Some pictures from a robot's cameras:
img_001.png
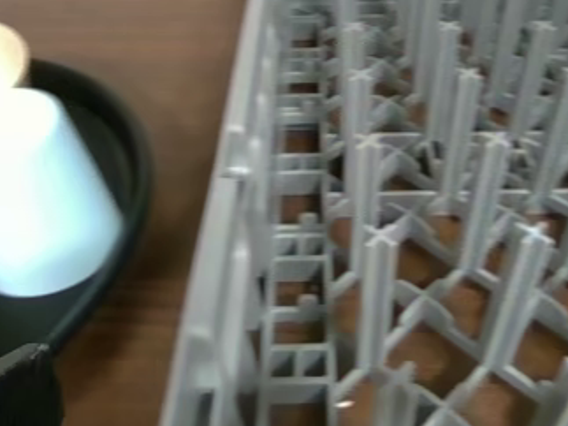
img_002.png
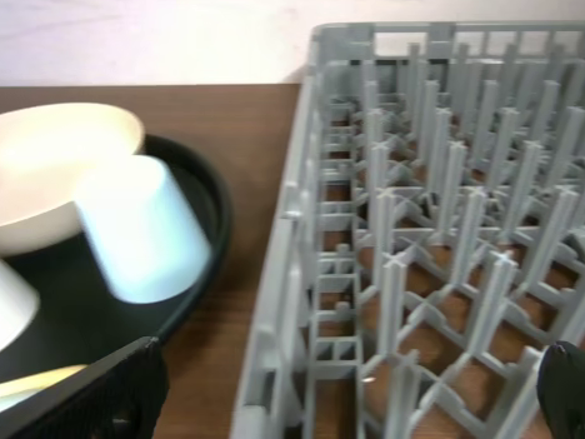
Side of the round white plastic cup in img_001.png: left.
